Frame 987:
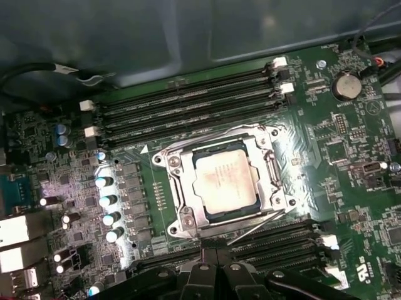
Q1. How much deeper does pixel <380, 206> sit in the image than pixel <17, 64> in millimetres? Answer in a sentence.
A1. The depth gap between pixel <17, 64> and the farther pixel <380, 206> is 54 mm.

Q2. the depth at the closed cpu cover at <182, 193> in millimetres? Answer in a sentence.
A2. In camera coordinates, the closed cpu cover at <182, 193> has a depth of 188 mm.

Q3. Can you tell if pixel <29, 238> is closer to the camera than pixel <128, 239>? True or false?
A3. true

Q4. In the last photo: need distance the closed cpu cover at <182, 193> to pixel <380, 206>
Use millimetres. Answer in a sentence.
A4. The closed cpu cover at <182, 193> and pixel <380, 206> sit about 156 mm from each other.

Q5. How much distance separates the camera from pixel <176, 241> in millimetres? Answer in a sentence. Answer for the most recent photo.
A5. The distance from the camera to pixel <176, 241> comes out to 189 mm.

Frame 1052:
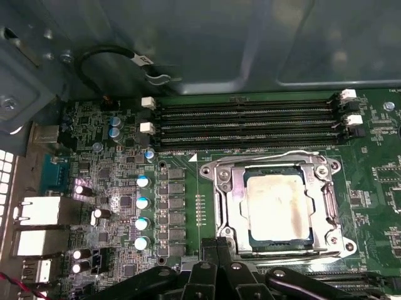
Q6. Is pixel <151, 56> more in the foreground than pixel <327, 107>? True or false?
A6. true

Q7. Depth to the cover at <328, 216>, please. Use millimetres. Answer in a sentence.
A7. The range from the camera to the cover at <328, 216> is 166 mm.

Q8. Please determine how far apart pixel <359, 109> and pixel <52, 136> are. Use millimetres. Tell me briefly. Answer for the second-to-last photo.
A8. The straight-line distance between pixel <359, 109> and pixel <52, 136> is 248 mm.

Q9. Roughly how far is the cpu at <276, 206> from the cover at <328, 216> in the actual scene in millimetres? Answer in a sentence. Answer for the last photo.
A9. Measured in 3D, the distance from the cpu at <276, 206> to the cover at <328, 216> is 36 mm.

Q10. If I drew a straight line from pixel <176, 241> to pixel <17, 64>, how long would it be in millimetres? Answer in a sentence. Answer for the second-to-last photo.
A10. A straight line from pixel <176, 241> to pixel <17, 64> would be 154 mm long.

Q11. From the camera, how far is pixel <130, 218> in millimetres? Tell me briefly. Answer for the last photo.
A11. The depth of pixel <130, 218> is 174 mm.

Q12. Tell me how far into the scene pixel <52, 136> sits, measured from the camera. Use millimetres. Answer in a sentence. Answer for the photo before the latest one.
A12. The distance from the camera to pixel <52, 136> comes out to 196 mm.

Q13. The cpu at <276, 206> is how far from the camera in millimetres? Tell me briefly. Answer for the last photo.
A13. The cpu at <276, 206> sits 166 mm from the camera.

